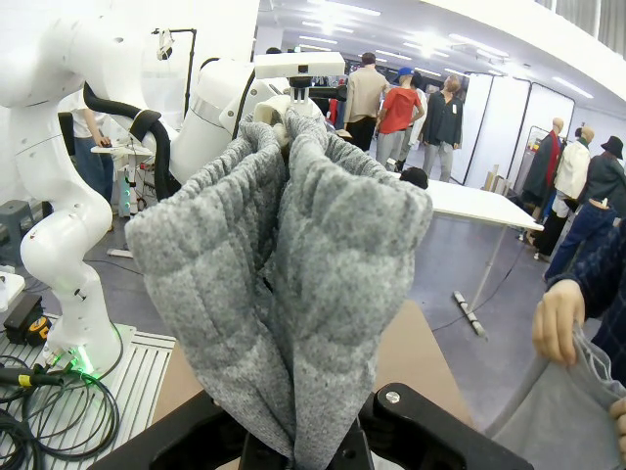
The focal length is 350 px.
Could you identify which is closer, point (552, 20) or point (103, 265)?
point (103, 265)

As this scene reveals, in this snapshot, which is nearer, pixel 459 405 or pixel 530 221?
pixel 459 405

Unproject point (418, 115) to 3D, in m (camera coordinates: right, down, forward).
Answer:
(1.206, -1.493, 3.790)

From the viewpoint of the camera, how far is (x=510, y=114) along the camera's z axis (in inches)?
174.91

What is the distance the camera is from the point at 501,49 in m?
4.06

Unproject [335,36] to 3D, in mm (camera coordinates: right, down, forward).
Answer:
(385, -3722, 5607)

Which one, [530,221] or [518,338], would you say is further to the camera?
[518,338]

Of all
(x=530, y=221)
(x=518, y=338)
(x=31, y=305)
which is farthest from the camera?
(x=518, y=338)

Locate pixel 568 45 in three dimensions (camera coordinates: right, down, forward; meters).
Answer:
(3.140, -2.448, 3.034)

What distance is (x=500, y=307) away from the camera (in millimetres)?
2548

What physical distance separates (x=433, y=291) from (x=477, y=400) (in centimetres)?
108.4

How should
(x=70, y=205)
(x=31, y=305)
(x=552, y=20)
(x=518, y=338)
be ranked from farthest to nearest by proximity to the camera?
1. (x=552, y=20)
2. (x=518, y=338)
3. (x=31, y=305)
4. (x=70, y=205)

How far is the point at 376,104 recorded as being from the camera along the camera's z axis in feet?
12.57

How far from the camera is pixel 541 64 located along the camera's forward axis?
3820 millimetres

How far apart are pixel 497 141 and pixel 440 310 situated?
3.61 m

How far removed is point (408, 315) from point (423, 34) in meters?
5.54

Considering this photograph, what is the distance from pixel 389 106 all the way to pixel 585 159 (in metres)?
2.17

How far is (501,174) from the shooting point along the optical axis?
464.3 centimetres

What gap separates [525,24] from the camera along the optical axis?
3078 mm

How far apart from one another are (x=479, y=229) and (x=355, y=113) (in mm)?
2042

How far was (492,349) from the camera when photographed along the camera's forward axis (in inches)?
82.26

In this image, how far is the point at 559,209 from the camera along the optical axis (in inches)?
123.02

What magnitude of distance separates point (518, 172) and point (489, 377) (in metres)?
3.36
